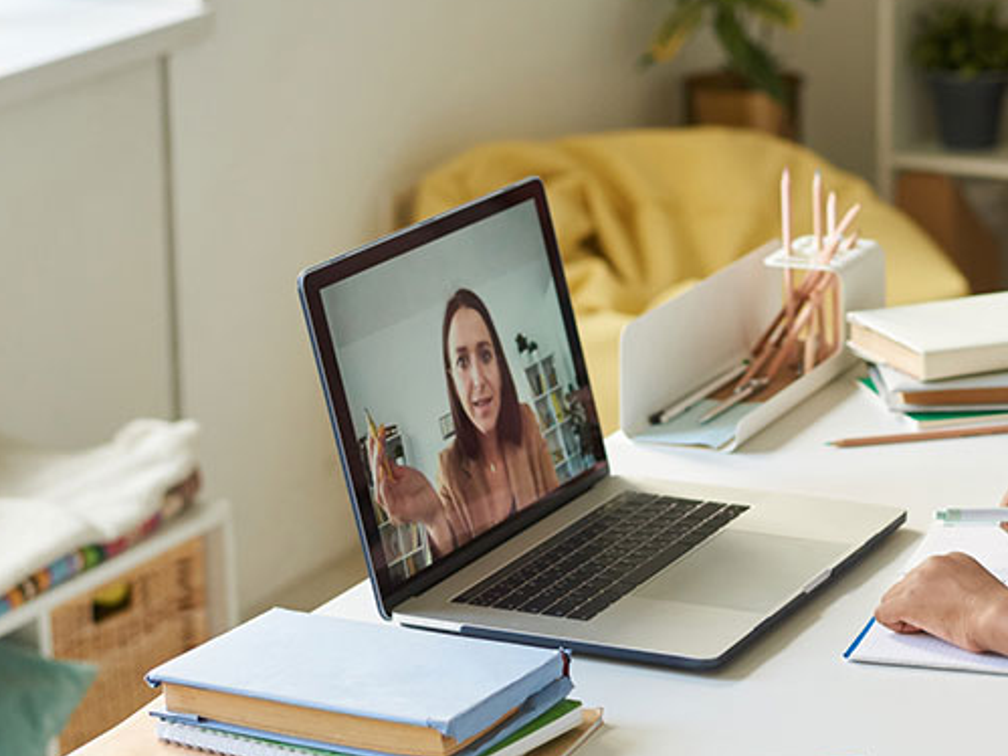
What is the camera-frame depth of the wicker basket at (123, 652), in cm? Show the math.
Edges: (206, 538), (59, 751)
True size parallel to the image plane: about 28.2 cm
Apparent size = sqrt((206 - 59)^2 + (751 - 538)^2) = 259 px
Focal length: about 2360 px
Distance from the camera = focal length * true size / apparent size = 2360 * 28.2 / 259 = 257.0 cm
